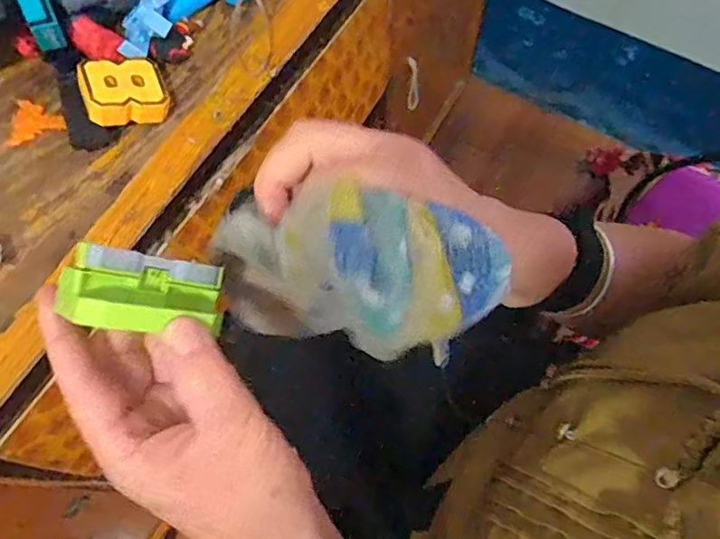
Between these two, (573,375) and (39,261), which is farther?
(39,261)

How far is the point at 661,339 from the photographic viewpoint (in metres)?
0.314

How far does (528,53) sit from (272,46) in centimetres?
108.0

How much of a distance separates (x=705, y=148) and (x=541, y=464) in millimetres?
1375

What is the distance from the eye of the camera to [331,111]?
608mm

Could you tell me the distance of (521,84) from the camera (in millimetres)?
1460

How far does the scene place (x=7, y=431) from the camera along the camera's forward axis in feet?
1.349

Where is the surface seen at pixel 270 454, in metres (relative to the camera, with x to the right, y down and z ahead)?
(-0.036, 0.075, 0.229)

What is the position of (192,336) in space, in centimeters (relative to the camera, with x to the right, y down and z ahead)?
(-6.6, 2.7, 22.2)

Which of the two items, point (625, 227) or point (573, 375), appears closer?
point (573, 375)

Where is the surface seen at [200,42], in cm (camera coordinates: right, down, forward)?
(-13.9, -19.9, 49.0)

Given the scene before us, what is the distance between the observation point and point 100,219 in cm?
42.8

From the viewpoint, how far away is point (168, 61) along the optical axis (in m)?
0.471

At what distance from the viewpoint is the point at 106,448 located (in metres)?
0.229

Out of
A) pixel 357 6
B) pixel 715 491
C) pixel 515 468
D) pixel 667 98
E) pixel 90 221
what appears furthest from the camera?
pixel 667 98

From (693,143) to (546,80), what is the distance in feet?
1.284

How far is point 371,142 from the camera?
257mm

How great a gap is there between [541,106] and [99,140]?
4.264ft

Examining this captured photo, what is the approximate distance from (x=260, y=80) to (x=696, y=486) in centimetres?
41.7

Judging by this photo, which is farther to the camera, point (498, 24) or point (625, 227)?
point (498, 24)

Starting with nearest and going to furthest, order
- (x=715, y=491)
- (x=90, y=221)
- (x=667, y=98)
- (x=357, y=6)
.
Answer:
(x=715, y=491) < (x=90, y=221) < (x=357, y=6) < (x=667, y=98)

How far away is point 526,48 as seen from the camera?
4.517 ft
